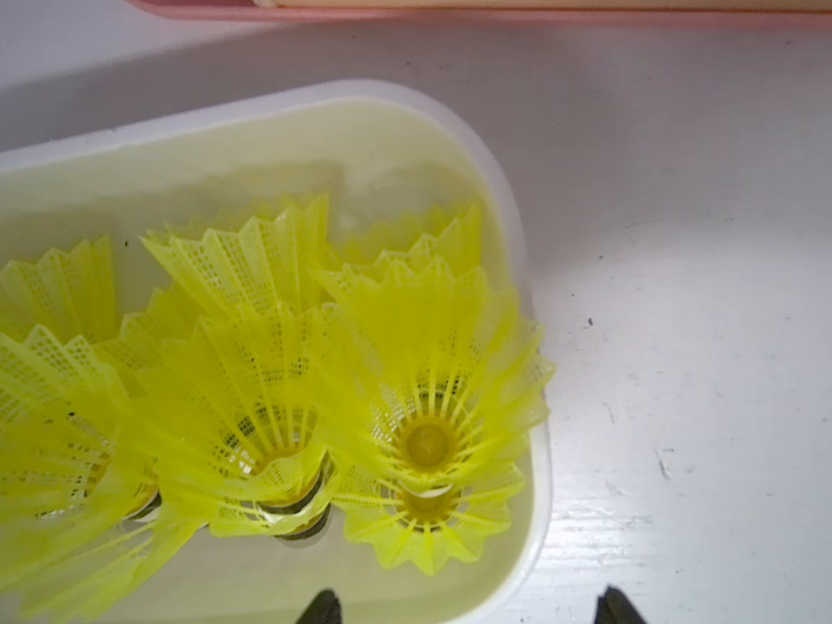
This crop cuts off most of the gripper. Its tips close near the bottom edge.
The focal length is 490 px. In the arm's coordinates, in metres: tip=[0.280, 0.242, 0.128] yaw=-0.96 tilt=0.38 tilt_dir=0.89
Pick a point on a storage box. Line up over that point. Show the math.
Storage box: pixel (369, 92)
Spot straight below the gripper: (482, 500)
Error right in the picture: about -0.033 m
Error up in the picture: about 0.111 m
Picture right, in the arm's axes = (cos(yaw), sin(yaw)) = (cos(-0.96), sin(-0.96)) = (0.574, -0.819)
Picture up, in the arm's axes = (-sin(yaw), cos(yaw)) = (0.819, 0.574)
Move = error right * picture right + error up * picture up = -0.033 * (0.574, -0.819) + 0.111 * (0.819, 0.574) = (0.072, 0.091) m
Goal = tip + move = (0.280, 0.242) + (0.072, 0.091) = (0.352, 0.333) m
Length of the move = sqrt(0.072^2 + 0.091^2) = 0.116 m
Lined up to begin with (within 0.02 m)? 0.116 >= 0.02, so no
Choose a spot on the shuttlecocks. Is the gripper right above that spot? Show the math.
Shuttlecocks: pixel (420, 434)
Spot straight below the gripper: (482, 500)
Error right in the picture: about -0.019 m
Error up in the picture: about 0.018 m
Picture right, in the arm's axes = (cos(yaw), sin(yaw)) = (cos(-0.96), sin(-0.96)) = (0.574, -0.819)
Picture up, in the arm's axes = (-sin(yaw), cos(yaw)) = (0.819, 0.574)
Move = error right * picture right + error up * picture up = -0.019 * (0.574, -0.819) + 0.018 * (0.819, 0.574) = (0.004, 0.026) m
Goal = tip + move = (0.280, 0.242) + (0.004, 0.026) = (0.284, 0.268) m
Length of the move = sqrt(0.004^2 + 0.026^2) = 0.026 m
Lined up (within 0.02 m)? 0.026 >= 0.02, so no
